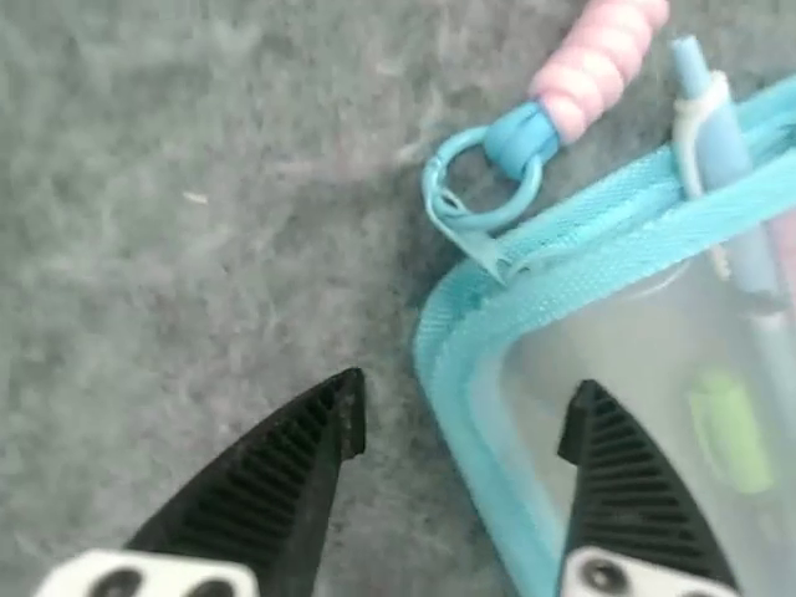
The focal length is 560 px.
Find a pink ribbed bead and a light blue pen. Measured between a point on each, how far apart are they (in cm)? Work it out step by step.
Pink ribbed bead: pixel (585, 77), depth ≈ 10.5 cm
Light blue pen: pixel (714, 158), depth ≈ 13.1 cm
Gap in the image plane ≈ 3.9 cm
Depth gap = 13.1 − 10.5 = 2.6 cm
Total distance = √(gap in the image plane² + depth gap²) = √(3.9² + 2.6²) = 4.7 cm
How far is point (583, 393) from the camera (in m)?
0.120
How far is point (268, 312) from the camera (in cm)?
11.0
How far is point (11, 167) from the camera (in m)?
0.089
